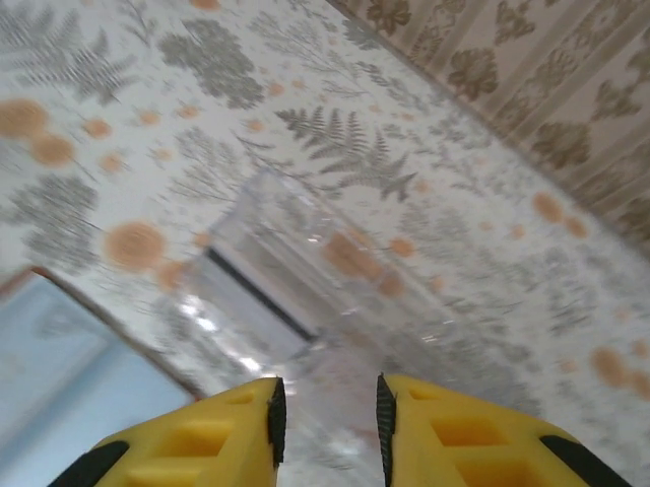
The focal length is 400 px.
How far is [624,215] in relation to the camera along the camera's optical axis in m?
0.496

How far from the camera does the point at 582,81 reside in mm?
432

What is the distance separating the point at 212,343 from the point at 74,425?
0.305ft

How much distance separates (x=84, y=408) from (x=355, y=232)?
0.241 m

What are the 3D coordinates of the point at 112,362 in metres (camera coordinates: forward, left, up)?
(0.251, 0.138, -0.076)

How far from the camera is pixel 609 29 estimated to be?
1.283 feet

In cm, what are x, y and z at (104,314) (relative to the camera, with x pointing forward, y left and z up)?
(27.3, 15.5, -4.9)

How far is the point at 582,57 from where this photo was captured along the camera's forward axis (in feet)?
1.374

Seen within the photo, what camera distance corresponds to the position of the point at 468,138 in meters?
0.475

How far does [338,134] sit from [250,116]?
9.1 cm

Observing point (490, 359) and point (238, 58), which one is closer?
point (490, 359)

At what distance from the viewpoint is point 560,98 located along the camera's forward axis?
456mm

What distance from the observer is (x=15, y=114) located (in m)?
0.318

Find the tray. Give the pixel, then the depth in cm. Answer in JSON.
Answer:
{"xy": [295, 269], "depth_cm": 25.4}

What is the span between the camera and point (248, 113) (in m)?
0.390

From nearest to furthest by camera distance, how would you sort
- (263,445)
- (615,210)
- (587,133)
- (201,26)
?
1. (263,445)
2. (201,26)
3. (587,133)
4. (615,210)

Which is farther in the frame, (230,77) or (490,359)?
(230,77)

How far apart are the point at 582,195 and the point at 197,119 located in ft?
1.541
